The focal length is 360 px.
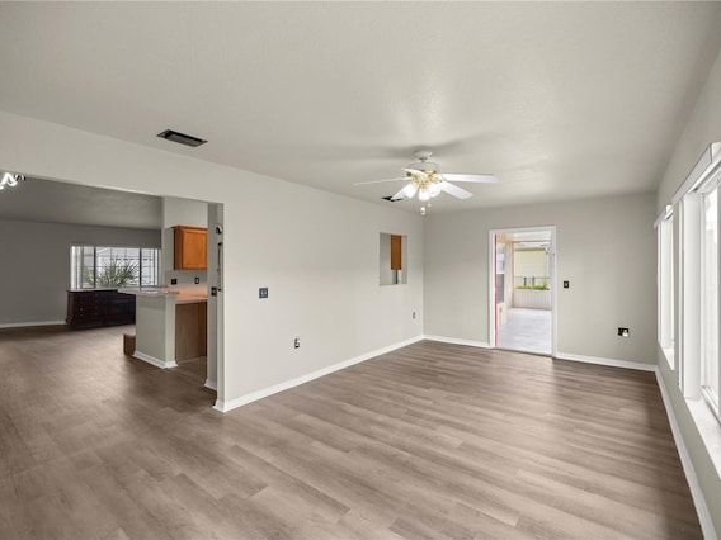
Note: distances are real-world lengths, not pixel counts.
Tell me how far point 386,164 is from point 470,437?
2530mm

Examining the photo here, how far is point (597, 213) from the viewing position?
17.0 ft

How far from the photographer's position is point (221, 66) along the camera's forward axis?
1.79 metres

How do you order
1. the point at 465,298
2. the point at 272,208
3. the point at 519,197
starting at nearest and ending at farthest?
the point at 272,208, the point at 519,197, the point at 465,298

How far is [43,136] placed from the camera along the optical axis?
2423 millimetres

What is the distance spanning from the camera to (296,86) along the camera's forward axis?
6.55 ft

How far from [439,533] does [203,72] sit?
8.87 ft

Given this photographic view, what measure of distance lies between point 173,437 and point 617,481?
3.27m

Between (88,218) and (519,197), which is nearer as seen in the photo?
(519,197)

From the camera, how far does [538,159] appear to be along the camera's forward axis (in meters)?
3.29

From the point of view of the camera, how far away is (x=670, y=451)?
2.69 metres

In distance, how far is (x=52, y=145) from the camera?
8.07ft

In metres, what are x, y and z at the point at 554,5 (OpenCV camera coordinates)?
(0.73, -1.00, 1.36)

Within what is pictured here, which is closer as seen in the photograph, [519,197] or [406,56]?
[406,56]

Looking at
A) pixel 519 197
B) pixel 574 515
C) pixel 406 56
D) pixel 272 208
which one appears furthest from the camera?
pixel 519 197

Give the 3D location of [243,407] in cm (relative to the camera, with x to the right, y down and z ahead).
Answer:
(-118, 139, 364)

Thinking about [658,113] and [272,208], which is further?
[272,208]

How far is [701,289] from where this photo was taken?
2458 millimetres

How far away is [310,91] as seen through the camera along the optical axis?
205cm

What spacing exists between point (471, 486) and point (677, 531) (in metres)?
1.04

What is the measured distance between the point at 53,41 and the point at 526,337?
24.7 ft

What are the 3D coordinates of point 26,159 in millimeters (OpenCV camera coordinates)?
(-2179, -724, 2354)

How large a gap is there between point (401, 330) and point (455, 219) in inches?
86.4
